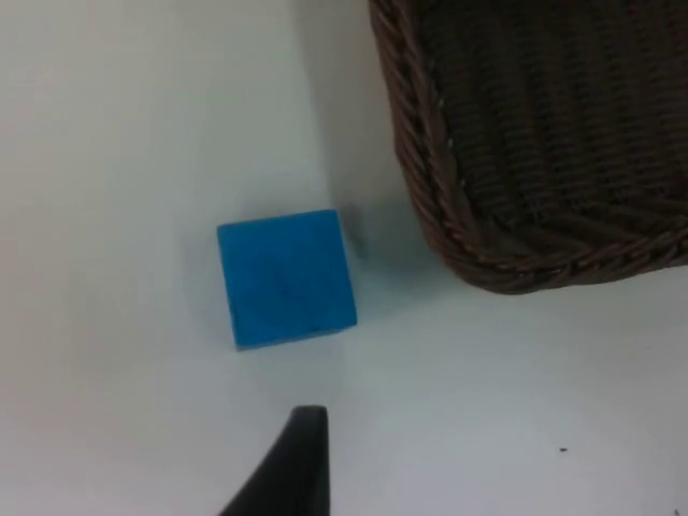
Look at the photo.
Question: Find the real distance, not the image one, between pixel 273,475 and the blue cube at pixel 287,277. (in cm) Answer in JSON.
Answer: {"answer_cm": 17.1}

Question: What's the camera depth reading for the blue cube at pixel 287,277? (in cm) Answer in JSON.
Answer: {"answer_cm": 25.9}

Question: Which one is farther, camera-wise: pixel 593,36 or pixel 383,452? Answer in JSON.
Answer: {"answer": "pixel 593,36"}

Question: I need the actual distance from pixel 3,65 to pixel 383,452, not the on-screen one. (in cm) Answer in JSON.
Answer: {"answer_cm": 24.8}

Question: Could you work out the distance between pixel 593,36 and pixel 27,313? (in cm) Answer in JSON.
Answer: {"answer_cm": 30.5}

Question: Range to pixel 369,147? (in cm) Answer in JSON.
Answer: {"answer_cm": 32.6}

